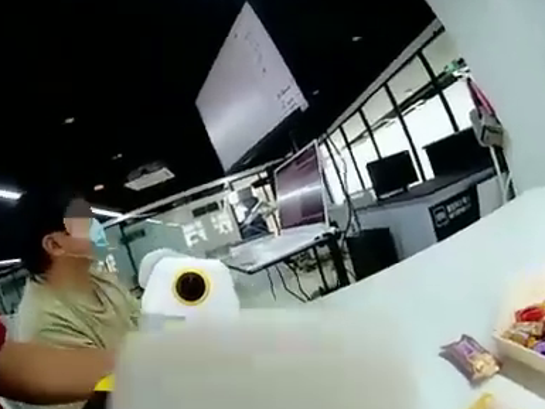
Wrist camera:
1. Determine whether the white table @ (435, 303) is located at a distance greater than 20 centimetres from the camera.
Yep.
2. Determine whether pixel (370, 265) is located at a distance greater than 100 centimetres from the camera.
Yep.
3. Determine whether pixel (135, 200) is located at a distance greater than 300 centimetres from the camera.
Yep.
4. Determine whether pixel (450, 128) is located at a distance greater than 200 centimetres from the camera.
Yep.
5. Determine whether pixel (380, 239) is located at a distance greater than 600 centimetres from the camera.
Nope.
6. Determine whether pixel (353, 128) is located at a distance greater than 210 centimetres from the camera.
Yep.
